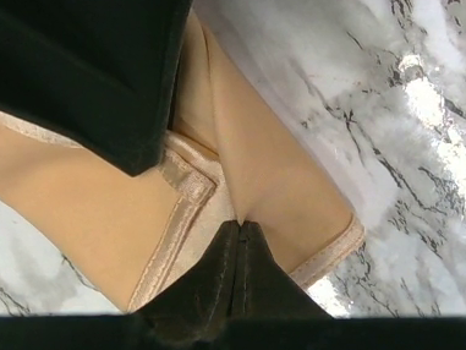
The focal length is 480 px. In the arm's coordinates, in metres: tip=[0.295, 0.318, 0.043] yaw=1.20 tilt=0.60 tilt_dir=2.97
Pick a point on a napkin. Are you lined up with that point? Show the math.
Napkin: at (270, 174)
Where the gripper would land if lowered straight down: (254, 204)
Offset right in the image ≈ 0.008 m
Offset up in the image ≈ 0.018 m
Image right, in the arm's axes = (cos(yaw), sin(yaw)) = (cos(1.20), sin(1.20)) = (0.362, 0.932)
Image up, in the arm's axes = (-sin(yaw), cos(yaw)) = (-0.932, 0.362)
Move = offset right × image right + offset up × image up = 0.008 × (0.362, 0.932) + 0.018 × (-0.932, 0.362) = (-0.014, 0.014) m
New position = tip + move = (0.295, 0.318) + (-0.014, 0.014) = (0.281, 0.332) m
Length of the move = √((-0.014)² + 0.014²) = 0.01980 m
Lined up (within 0.02 m)? 0.01980 < 0.02, so yes
